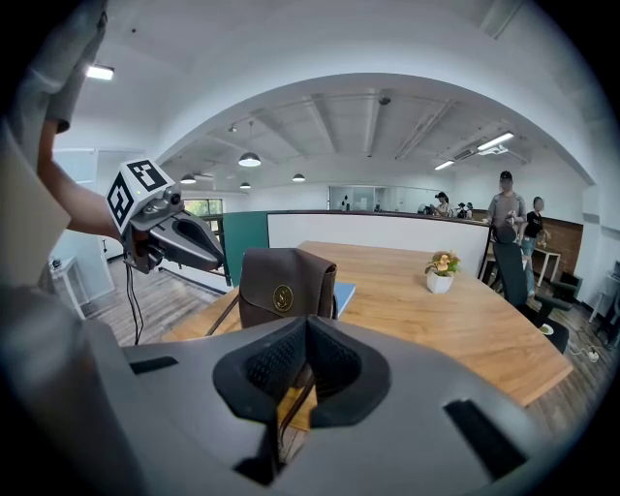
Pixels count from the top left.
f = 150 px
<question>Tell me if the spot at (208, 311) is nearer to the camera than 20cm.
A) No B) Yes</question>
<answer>A)</answer>
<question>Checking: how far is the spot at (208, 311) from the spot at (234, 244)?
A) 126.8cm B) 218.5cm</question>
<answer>A)</answer>
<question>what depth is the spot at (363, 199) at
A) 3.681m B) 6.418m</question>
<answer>B)</answer>
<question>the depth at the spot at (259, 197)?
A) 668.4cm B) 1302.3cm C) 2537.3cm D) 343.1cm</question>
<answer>A)</answer>
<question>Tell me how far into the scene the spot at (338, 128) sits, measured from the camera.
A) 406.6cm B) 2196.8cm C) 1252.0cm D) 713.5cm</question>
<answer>A)</answer>
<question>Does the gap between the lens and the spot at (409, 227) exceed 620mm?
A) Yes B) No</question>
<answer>A)</answer>
